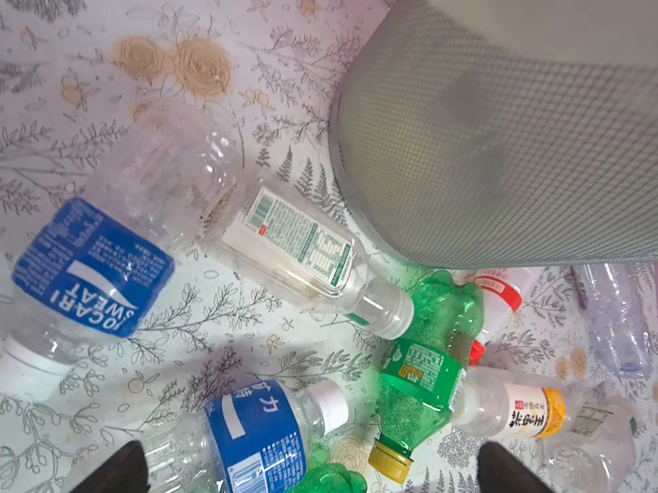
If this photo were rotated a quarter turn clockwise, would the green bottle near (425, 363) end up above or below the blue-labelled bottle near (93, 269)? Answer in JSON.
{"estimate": "below"}
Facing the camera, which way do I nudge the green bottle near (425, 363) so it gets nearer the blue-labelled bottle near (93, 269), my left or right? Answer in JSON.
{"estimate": "right"}
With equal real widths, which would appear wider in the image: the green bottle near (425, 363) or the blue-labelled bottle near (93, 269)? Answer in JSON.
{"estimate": "the blue-labelled bottle"}
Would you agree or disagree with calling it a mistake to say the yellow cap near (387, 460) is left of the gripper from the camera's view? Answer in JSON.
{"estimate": "agree"}
